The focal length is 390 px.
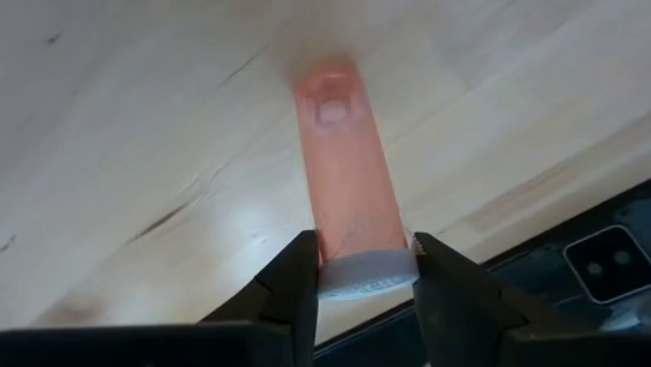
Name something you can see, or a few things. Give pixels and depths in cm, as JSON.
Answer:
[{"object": "pinkish medicine bottle", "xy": [342, 166], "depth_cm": 10.1}]

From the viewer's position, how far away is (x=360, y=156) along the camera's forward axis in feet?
0.336

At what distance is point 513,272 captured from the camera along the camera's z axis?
0.973 feet

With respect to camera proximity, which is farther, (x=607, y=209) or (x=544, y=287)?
(x=544, y=287)

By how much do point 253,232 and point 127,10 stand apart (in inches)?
4.31

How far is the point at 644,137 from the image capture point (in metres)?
0.198

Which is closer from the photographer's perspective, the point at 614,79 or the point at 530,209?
the point at 614,79

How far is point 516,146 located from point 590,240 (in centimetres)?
14.2

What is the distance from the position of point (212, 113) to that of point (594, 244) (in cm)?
26.8

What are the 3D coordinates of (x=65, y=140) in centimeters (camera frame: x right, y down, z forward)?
(-7.5, -1.2, 11.3)

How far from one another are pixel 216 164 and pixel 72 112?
0.148ft

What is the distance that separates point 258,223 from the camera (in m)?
0.173

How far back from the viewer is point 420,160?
0.164 meters

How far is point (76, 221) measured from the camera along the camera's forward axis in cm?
14.1

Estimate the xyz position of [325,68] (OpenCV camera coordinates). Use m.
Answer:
(0.000, -0.034, 0.114)

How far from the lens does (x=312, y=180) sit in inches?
4.16

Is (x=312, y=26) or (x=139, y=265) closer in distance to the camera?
(x=312, y=26)

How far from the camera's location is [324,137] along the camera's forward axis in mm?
106
